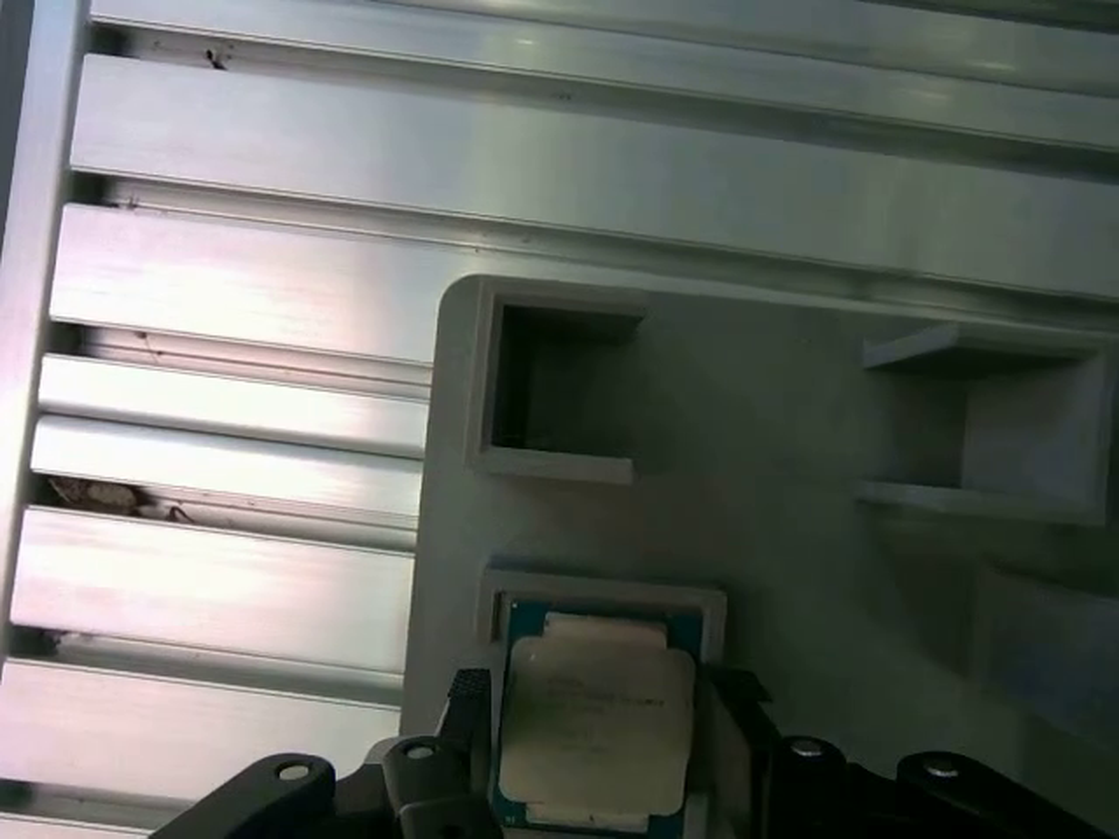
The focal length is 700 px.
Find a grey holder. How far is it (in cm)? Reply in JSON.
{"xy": [1027, 394], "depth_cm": 15.0}
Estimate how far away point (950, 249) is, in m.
0.180
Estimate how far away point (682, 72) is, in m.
0.180
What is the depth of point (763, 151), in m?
0.180
